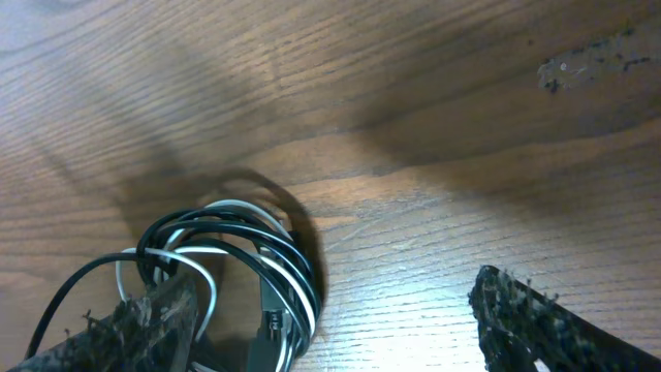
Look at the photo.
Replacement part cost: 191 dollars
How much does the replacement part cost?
191 dollars
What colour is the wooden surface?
Brown
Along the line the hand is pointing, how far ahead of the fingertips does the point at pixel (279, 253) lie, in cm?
7.0
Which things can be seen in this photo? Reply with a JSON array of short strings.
["coiled cable", "wooden surface", "gripper fingers"]
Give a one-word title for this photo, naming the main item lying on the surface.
Cable
